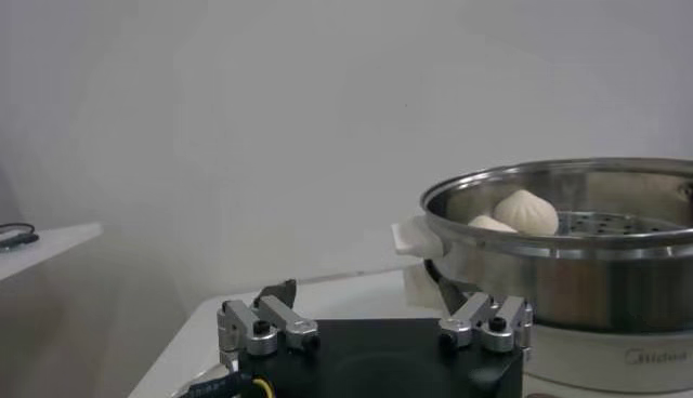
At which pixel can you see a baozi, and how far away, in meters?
(525, 211), 0.43m

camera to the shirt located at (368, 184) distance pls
I don't see the shirt anywhere in the frame.

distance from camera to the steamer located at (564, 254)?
0.24m

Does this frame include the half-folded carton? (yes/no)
No

